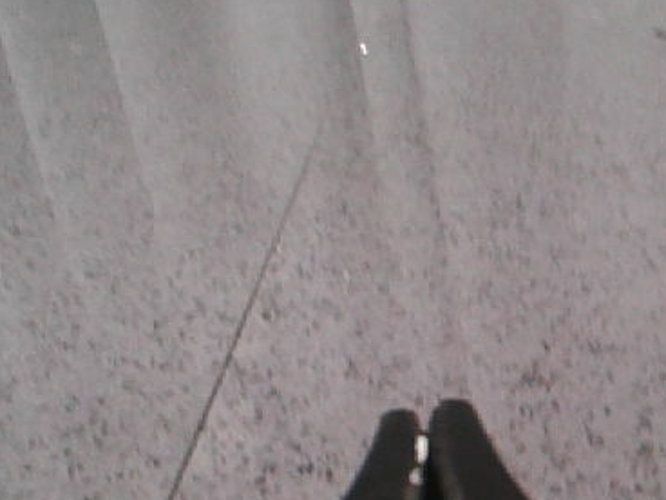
> Camera-to-pixel x=303, y=453 range (mm)? Number only.
218
> From where this photo was taken, how far away is pixel x=33, y=491 (mm)? Number only.
218
> Give me the direct distance from pixel x=67, y=423 to pixel x=619, y=160. (Unit: mm) Number only.
222
> I'm trying to tell which is farther from the camera, pixel x=637, y=466 or pixel x=76, y=433.
pixel x=76, y=433
> How far is pixel x=67, y=423 from me, looking through this camera (mm)? Number only.
238
> Pixel x=619, y=160 or pixel x=487, y=113: which one is nearer the camera?
pixel x=619, y=160
